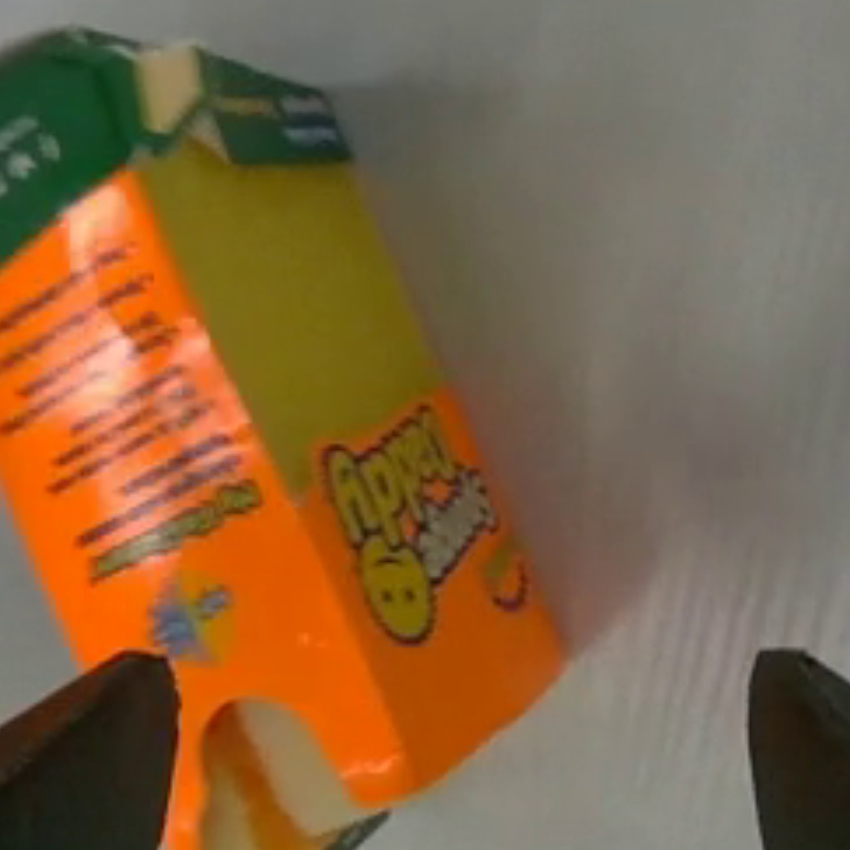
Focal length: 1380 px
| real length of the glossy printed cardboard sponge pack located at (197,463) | 11.5 cm |
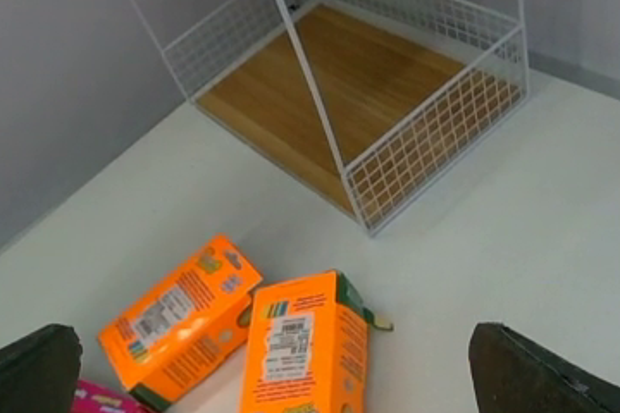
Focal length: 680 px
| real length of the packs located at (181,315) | 13.2 cm |
